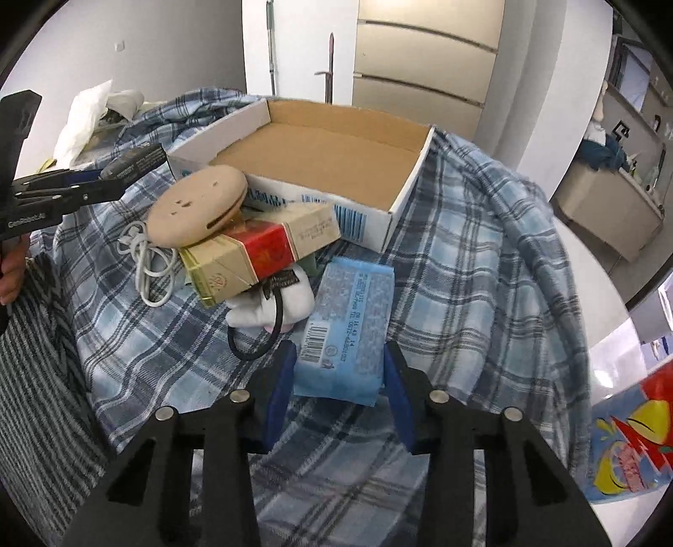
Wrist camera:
Which is at less depth: the light blue tissue pack @ (x=348, y=328) or the black pack @ (x=139, y=162)?
[A] the light blue tissue pack
[B] the black pack
A
Between the black pack @ (x=139, y=162) and the white plush toy @ (x=270, y=305), how far is it?
[A] 18.2cm
[B] 9.5cm
A
How far back from the lens is the box @ (x=324, y=163)?
[A] 26.1cm
[B] 44.4cm
A
